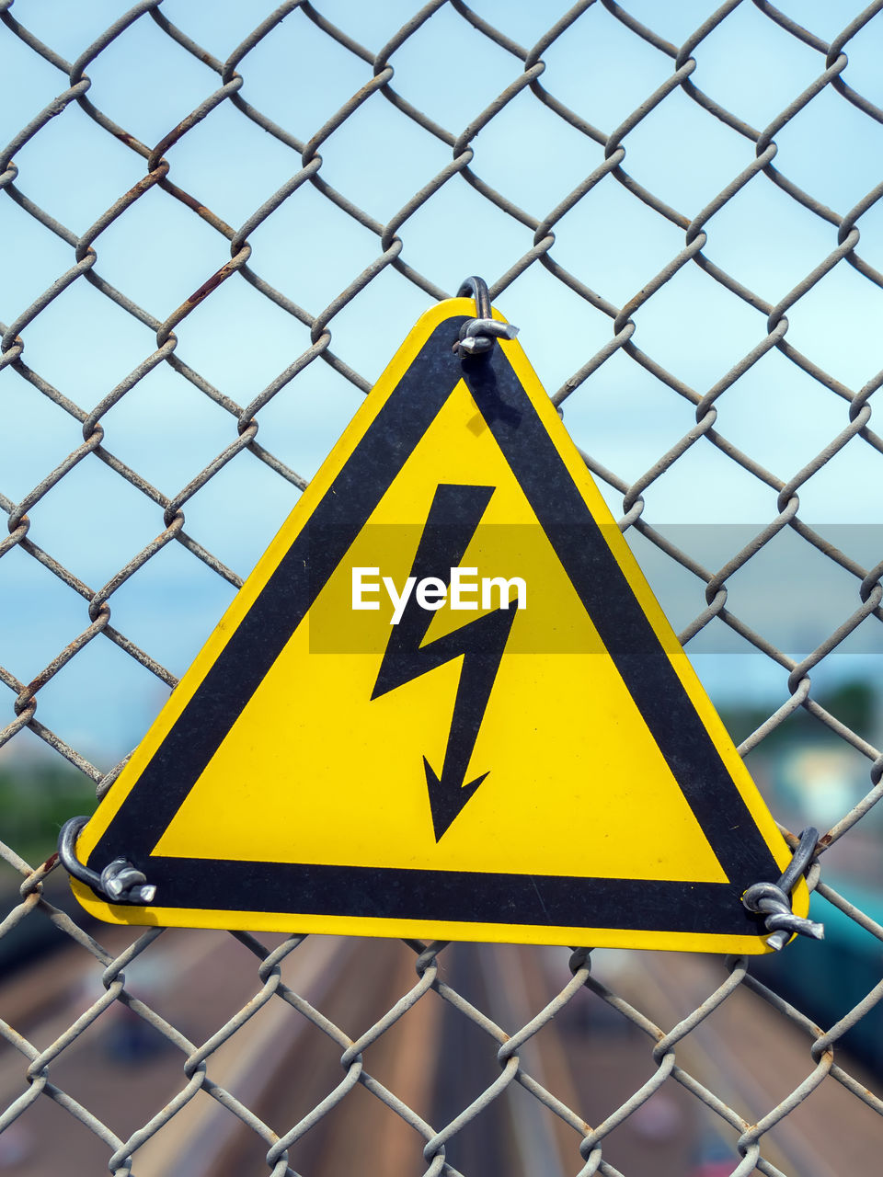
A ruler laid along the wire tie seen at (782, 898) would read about 35 mm.
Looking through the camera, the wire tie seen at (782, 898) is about 334 mm away.
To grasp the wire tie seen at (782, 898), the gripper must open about 23 mm.
